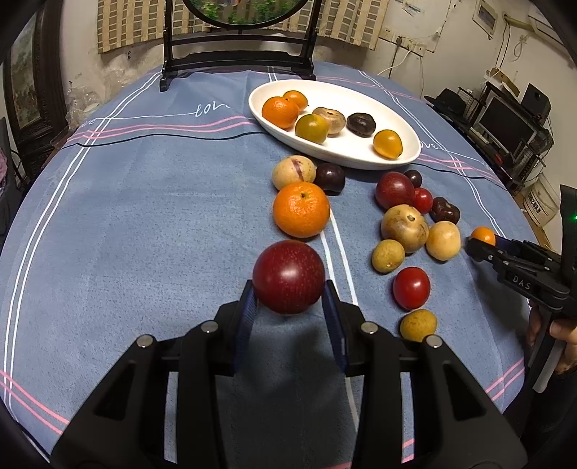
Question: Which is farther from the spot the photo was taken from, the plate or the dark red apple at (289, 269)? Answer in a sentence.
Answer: The plate is more distant.

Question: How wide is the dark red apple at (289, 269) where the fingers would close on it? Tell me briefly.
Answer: 1.4 in

